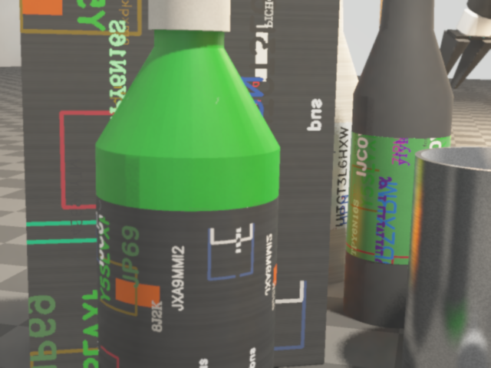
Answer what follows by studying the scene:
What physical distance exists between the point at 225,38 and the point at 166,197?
127 millimetres

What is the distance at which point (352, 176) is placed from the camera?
46.1 centimetres

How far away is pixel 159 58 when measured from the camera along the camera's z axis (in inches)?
10.64

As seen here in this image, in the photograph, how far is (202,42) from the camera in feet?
0.88

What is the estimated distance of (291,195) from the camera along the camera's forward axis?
379 mm

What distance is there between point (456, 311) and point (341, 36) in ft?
0.79

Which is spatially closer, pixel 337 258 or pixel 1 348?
pixel 1 348

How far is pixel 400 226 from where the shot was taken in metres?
0.44

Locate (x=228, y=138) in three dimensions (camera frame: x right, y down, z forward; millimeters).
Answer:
(-6, -16, 260)

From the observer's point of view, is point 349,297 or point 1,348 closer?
point 1,348

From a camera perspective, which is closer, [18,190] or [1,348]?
[1,348]

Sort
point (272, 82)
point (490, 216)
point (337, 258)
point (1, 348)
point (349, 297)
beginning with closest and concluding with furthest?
point (490, 216) < point (272, 82) < point (1, 348) < point (349, 297) < point (337, 258)

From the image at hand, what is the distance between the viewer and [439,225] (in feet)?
1.14

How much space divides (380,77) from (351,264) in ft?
0.38

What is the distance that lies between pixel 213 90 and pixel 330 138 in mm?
125

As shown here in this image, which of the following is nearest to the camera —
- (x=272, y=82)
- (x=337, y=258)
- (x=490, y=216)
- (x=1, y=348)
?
(x=490, y=216)

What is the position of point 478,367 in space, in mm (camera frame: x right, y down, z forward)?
(105, 83, 342)

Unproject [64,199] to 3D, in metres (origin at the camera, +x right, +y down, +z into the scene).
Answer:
(-0.085, 0.007, 0.356)

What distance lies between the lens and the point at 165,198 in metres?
0.26

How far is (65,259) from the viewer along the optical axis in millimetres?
361

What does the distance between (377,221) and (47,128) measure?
0.661 ft

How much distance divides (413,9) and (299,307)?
184mm

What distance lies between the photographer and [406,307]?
38.1 cm
